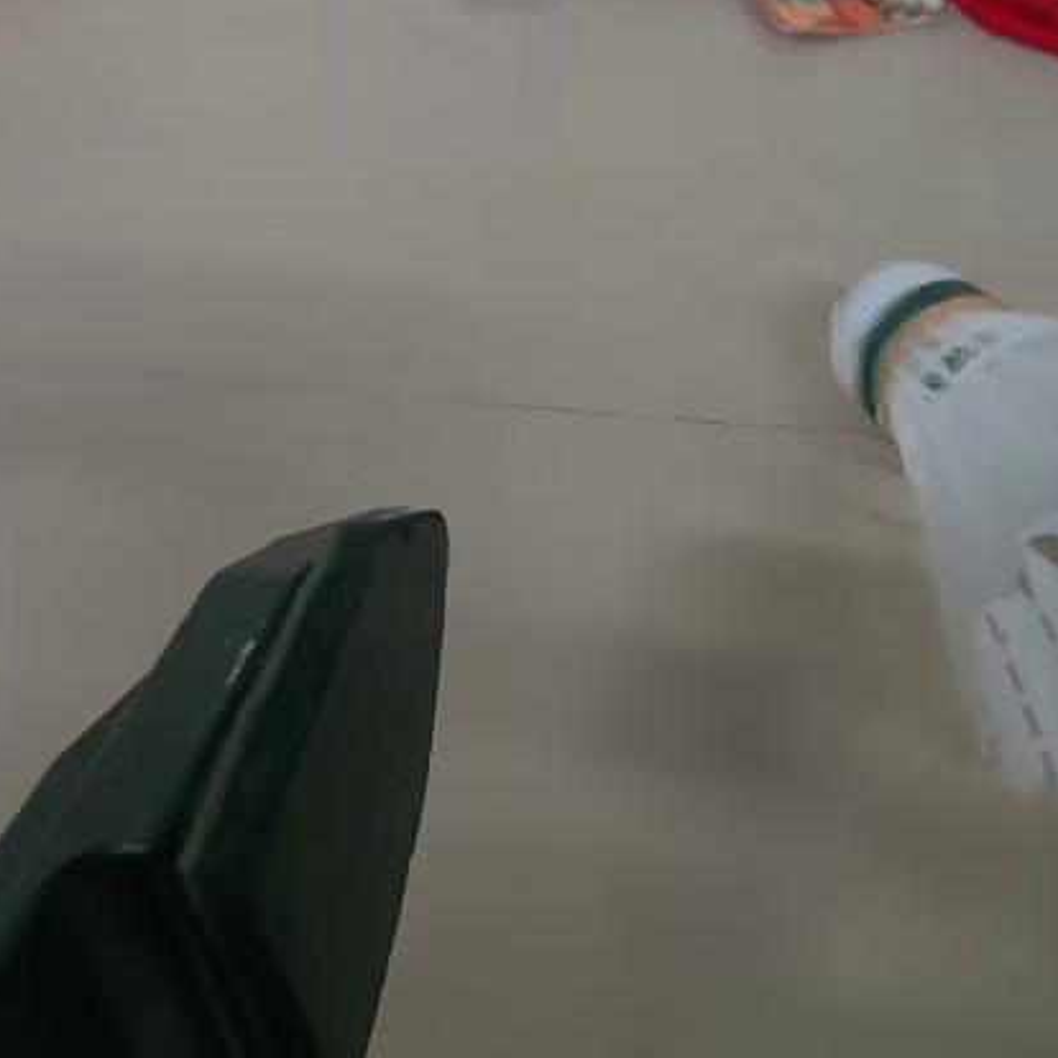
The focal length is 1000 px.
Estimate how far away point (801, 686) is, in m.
0.126
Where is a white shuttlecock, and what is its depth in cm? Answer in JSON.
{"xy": [1028, 425], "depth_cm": 13.2}
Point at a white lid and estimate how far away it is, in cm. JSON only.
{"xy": [870, 297], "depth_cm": 16.1}
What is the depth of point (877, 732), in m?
0.120
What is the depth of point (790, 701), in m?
0.124
